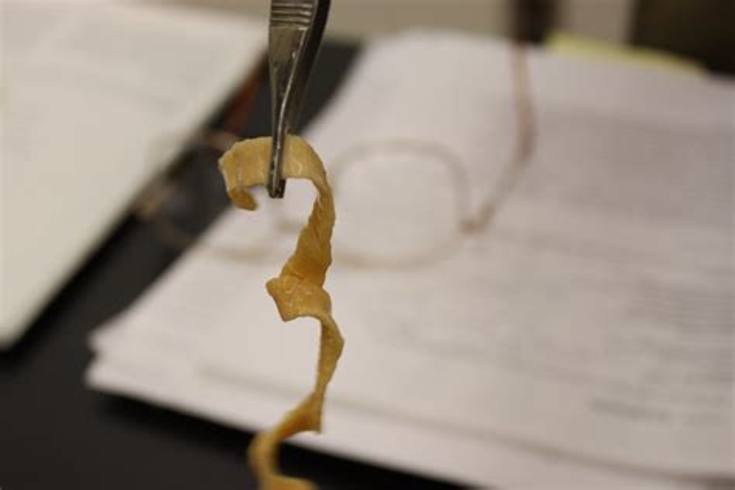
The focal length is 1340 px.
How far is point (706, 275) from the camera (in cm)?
46.0
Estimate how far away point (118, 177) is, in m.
0.505
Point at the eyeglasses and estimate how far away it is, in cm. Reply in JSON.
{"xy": [365, 188], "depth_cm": 50.5}
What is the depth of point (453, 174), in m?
0.512
